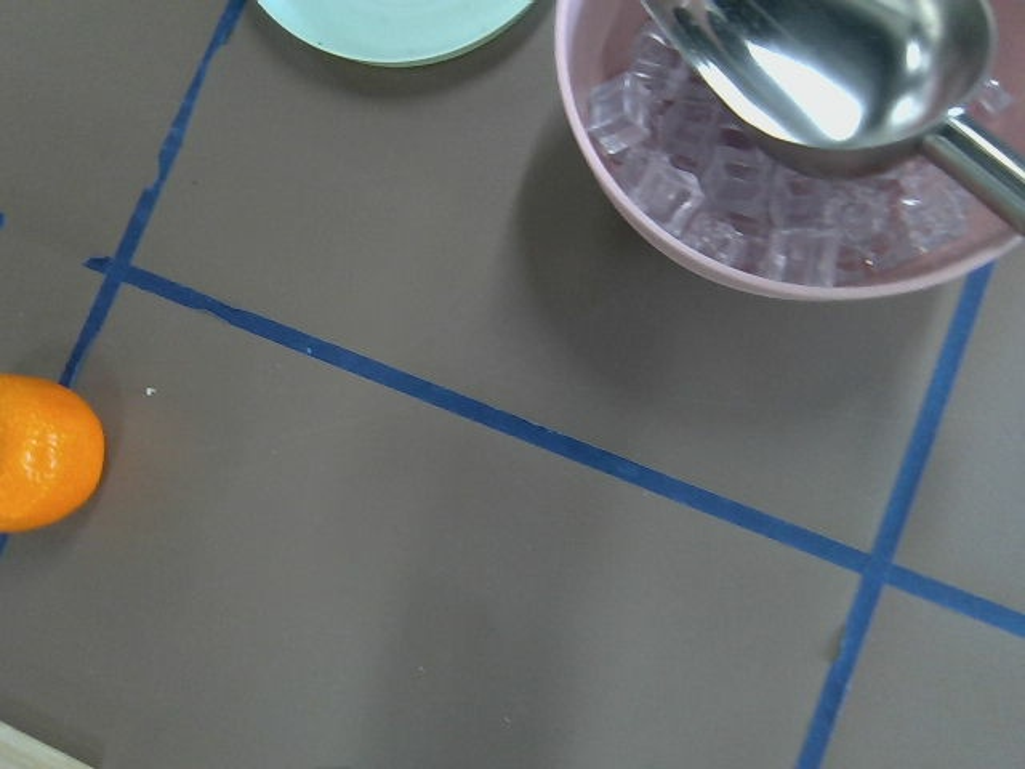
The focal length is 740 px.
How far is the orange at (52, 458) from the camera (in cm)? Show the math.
Physical span ≈ 6.6 cm
Edges: (52, 382), (52, 521)
Apparent span = 521 - 382 = 139 px
Depth = focal length * physical span / apparent span = 740 * 6.6 / 139 = 35.1 cm
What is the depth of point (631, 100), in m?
0.314
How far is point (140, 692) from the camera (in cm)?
36.6
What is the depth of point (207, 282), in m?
0.383
